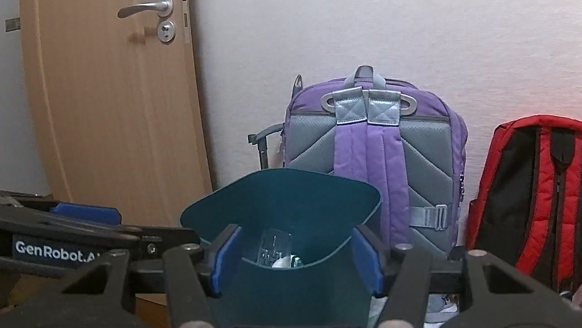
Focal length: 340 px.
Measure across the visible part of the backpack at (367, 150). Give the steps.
True size ≈ 33.0 cm
Endpoints: (286, 115), (463, 191)
Size in the image = √((463 − 286)² + (191 − 115)²) = 193 px
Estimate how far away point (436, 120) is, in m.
0.480
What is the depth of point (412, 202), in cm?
52.3
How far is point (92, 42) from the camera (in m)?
0.823
